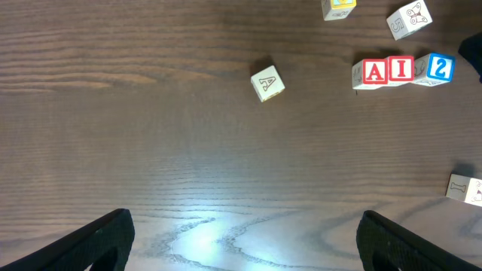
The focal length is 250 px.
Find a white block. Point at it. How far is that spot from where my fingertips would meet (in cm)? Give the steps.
Where the fingertips would meet: at (240, 222), depth ~ 9.5 cm
White block: at (464, 189), depth ~ 28.6 cm
Forward = object depth - fingertip depth = 28.6 - 9.5 = 19.1 cm
Right of the fingertips ~ 26.3 cm
Down from the fingertips ~ 3.0 cm
Distance = sqrt(forward**2 + right**2 + down**2) = sqrt(19.1**2 + 26.3**2 + 3.0**2) = 32.6 cm
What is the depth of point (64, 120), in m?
0.32
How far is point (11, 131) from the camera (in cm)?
32.0
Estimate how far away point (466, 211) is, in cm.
31.1
